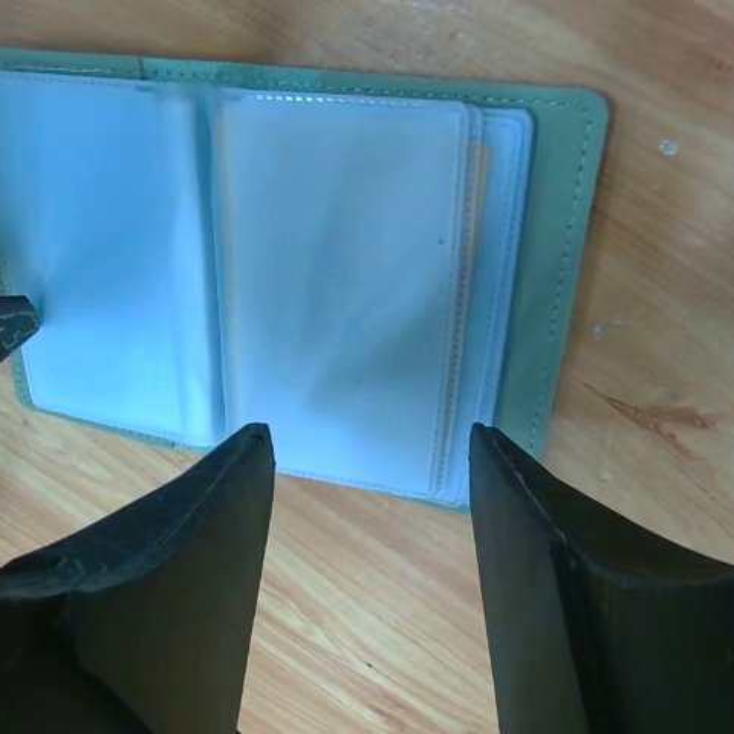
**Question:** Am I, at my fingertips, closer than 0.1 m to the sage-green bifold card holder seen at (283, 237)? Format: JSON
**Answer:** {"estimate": true}

